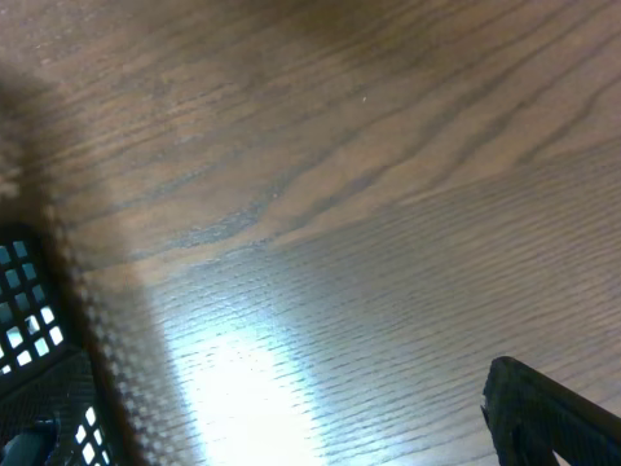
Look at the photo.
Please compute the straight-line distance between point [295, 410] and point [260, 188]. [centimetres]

around 13.5 cm

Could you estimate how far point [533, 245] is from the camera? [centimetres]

around 24.3 cm

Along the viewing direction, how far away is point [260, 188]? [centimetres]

around 23.1 cm

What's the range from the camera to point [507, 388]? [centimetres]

around 8.9 cm

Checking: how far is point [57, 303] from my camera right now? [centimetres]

around 22.7 cm

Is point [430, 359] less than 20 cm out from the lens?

no

